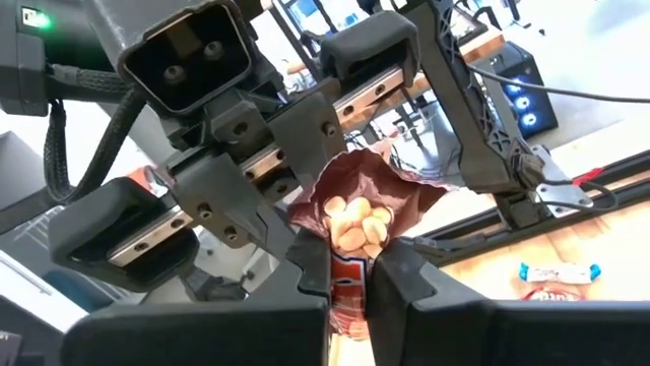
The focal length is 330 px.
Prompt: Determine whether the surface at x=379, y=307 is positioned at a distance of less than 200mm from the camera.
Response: Yes.

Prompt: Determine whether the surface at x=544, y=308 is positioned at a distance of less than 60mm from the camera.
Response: Yes.

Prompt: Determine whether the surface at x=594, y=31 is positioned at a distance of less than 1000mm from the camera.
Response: No.

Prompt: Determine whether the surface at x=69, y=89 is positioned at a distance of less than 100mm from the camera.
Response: No.

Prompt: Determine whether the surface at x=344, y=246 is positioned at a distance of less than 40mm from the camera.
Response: No.

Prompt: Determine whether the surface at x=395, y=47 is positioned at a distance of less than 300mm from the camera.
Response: Yes.

